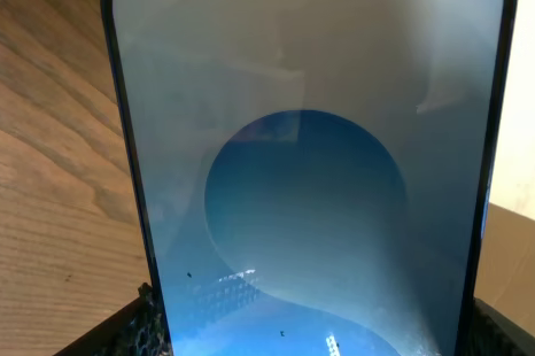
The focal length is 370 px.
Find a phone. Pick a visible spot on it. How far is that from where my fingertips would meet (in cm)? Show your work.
Where the fingertips would meet: at (310, 320), depth: about 9.5 cm
Phone: at (309, 90), depth: about 7.0 cm
Ahead = object depth - fingertip depth = 7.0 - 9.5 = -2.5 cm
Right of the fingertips: about 0.0 cm
Down from the fingertips: about -5.2 cm
Distance = sqrt(ahead^2 + right^2 + down^2) = sqrt((-2.5)^2 + 0.0^2 + (-5.2)^2) = 5.8 cm
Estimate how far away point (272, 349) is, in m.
0.092
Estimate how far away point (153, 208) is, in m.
0.081
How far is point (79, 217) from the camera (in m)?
0.180
